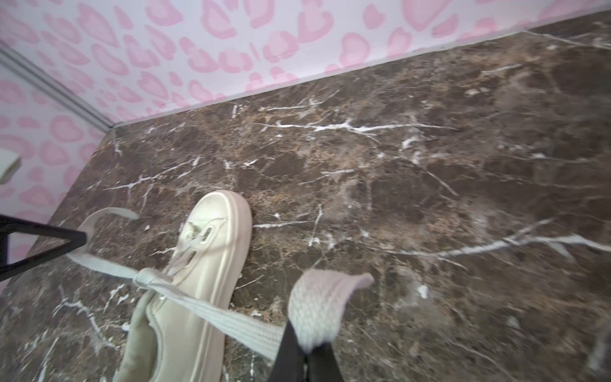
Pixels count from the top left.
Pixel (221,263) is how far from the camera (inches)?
Approximately 10.1 inches
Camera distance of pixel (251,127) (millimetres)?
Approximately 419 millimetres
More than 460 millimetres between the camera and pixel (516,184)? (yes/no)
No
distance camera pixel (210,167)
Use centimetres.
Approximately 40.7 centimetres
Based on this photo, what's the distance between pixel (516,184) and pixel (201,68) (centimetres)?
Approximately 58.2 centimetres
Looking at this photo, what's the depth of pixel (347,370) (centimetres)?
Approximately 20.4 centimetres
